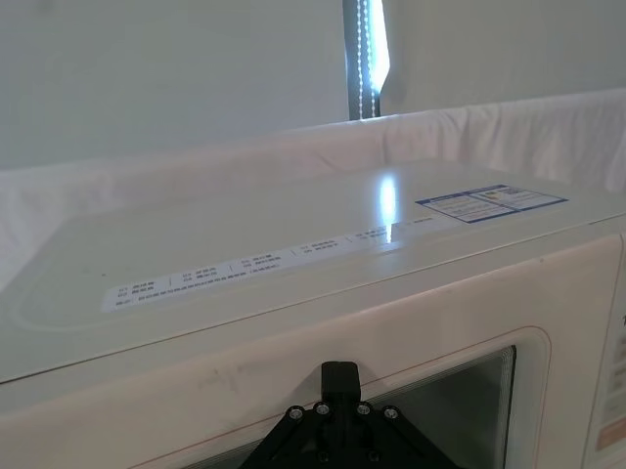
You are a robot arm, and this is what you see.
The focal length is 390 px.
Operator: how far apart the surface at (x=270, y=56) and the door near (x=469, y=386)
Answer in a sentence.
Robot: I get 606 mm.
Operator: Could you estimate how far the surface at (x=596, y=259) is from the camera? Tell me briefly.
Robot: Around 220 mm.
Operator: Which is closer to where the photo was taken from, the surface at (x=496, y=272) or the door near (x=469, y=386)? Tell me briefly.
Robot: Should be the surface at (x=496, y=272).
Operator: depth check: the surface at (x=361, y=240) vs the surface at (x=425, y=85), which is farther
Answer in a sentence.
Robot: The surface at (x=425, y=85) is farther.
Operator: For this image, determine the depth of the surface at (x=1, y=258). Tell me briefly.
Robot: Looks like 404 mm.
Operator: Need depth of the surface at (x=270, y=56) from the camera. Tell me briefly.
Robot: 658 mm or so.
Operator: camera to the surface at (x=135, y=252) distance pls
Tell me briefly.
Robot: Depth: 272 mm.
